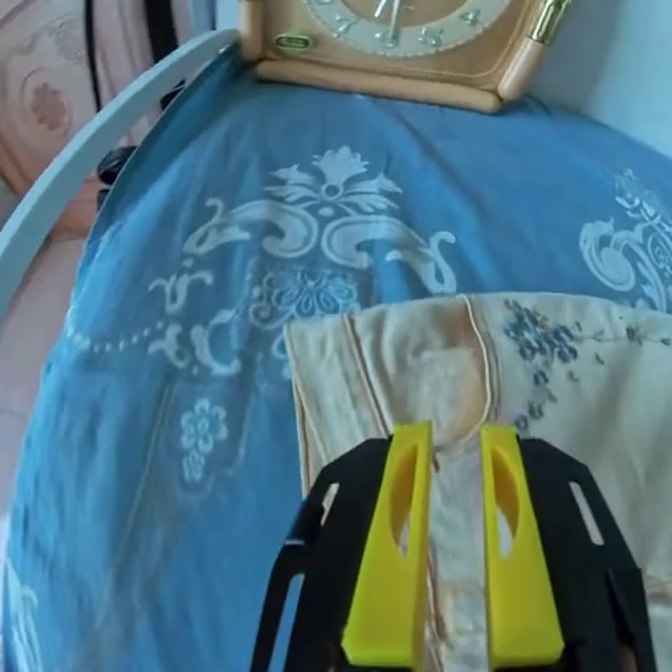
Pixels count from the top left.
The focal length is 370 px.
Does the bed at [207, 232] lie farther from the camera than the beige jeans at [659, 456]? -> Yes
